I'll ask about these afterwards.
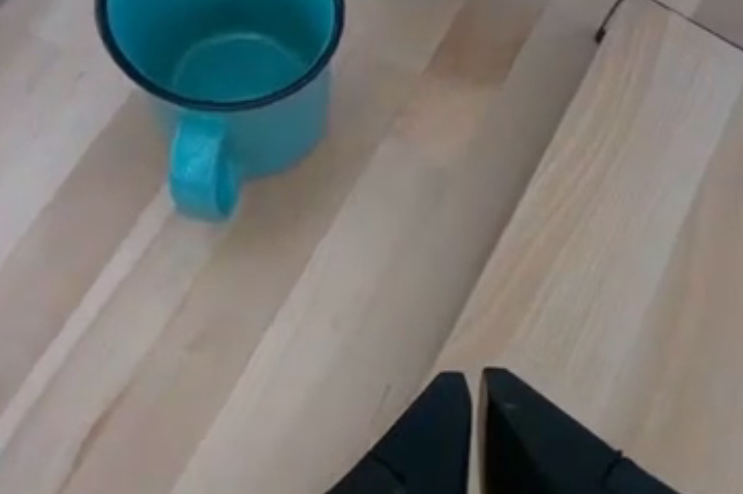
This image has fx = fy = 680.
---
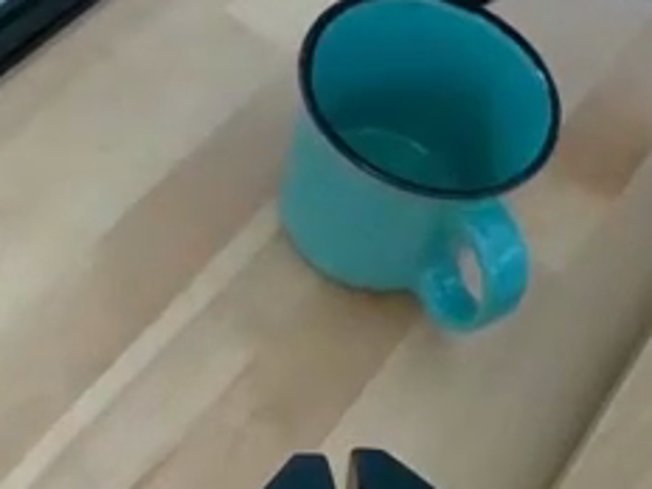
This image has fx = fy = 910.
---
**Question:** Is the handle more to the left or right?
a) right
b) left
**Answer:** a

